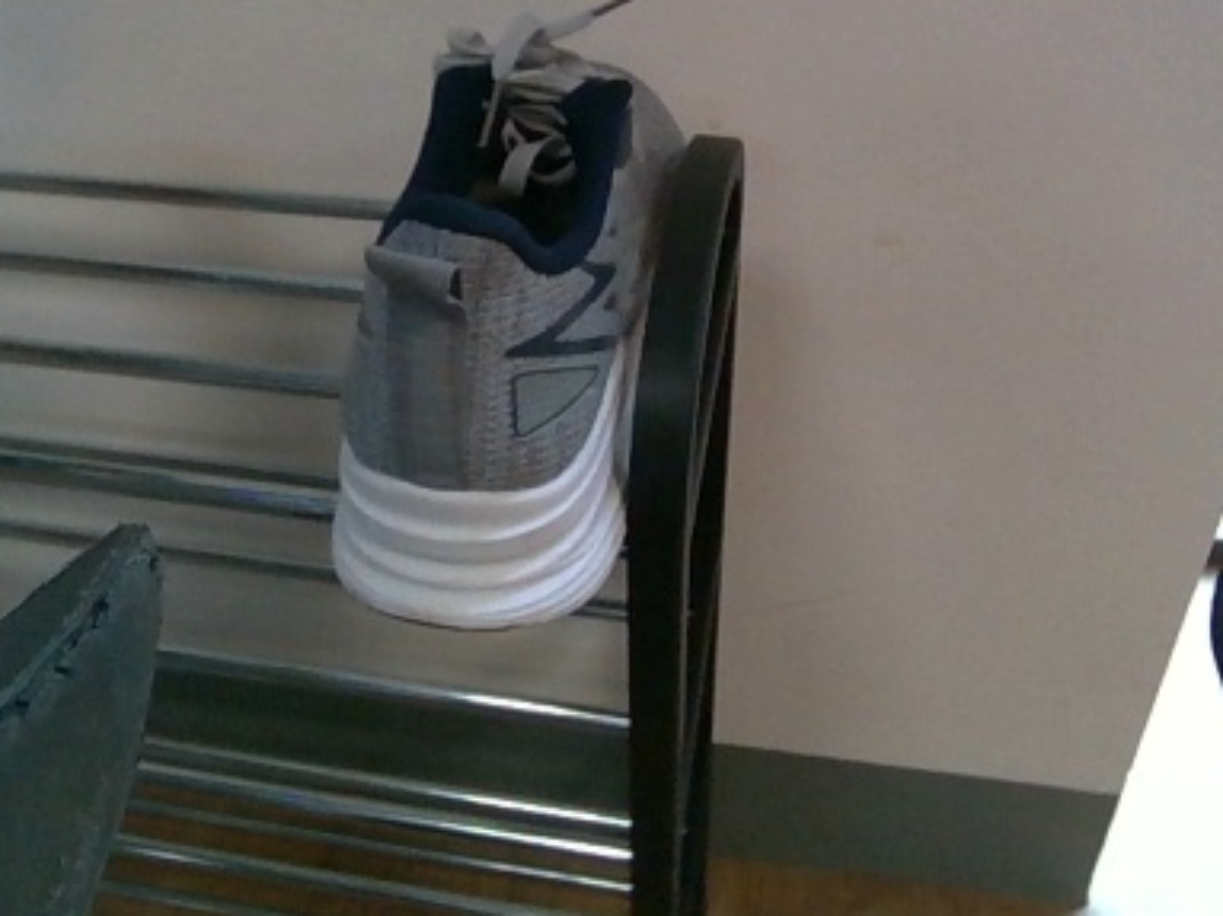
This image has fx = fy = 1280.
length the sneaker located at [480, 512] please That's around 7.1 inches.
what depth is the sneaker located at [480, 512] at I'd say 12.6 inches.
